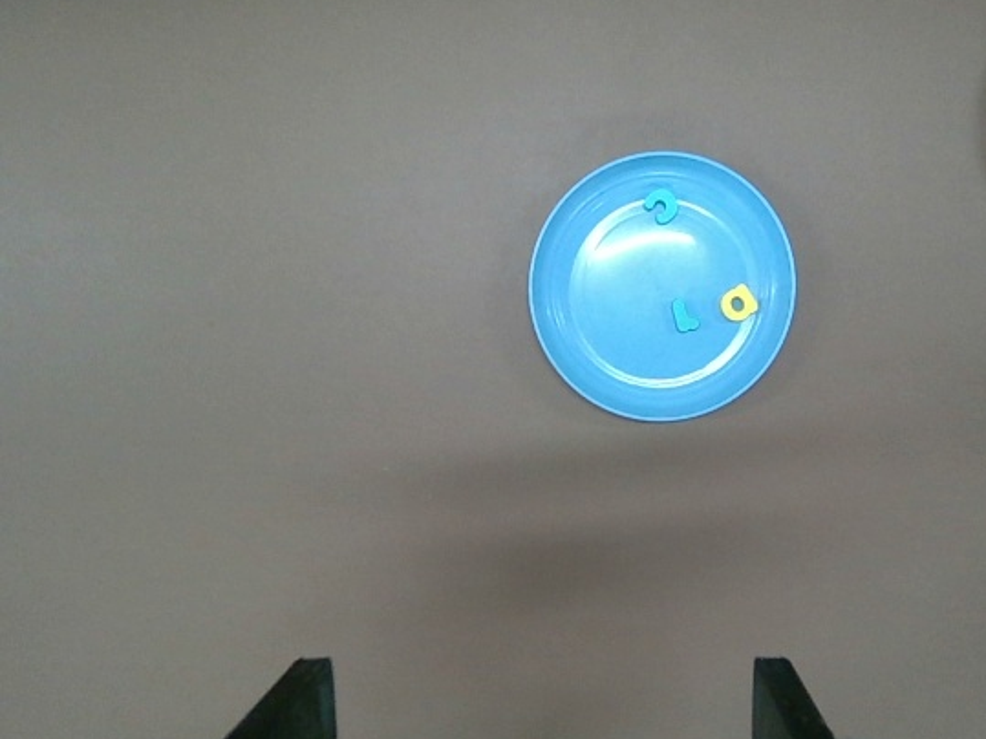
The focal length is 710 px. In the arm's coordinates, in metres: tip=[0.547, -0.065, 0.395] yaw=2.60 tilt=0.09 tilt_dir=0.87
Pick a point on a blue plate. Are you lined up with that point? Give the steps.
Blue plate: at (664, 273)
Where the gripper would land: (584, 399)
Offset right in the picture ≈ 0.063 m
Offset up in the picture ≈ 0.093 m
Picture right, in the arm's axes = (cos(yaw), sin(yaw)) = (cos(2.60), sin(2.60)) = (-0.857, 0.516)
Picture up, in the arm's axes = (-sin(yaw), cos(yaw)) = (-0.516, -0.857)
Move = offset right · picture right + offset up · picture up = 0.063 · (-0.857, 0.516) + 0.093 · (-0.516, -0.857) = (-0.102, -0.047) m
Goal = tip + move = (0.547, -0.065) + (-0.102, -0.047) = (0.445, -0.112) m
Distance to move = √((-0.102)² + (-0.047)²) = 0.112 m
Lined up (within 0.02 m)? 0.112 ≥ 0.02, so no
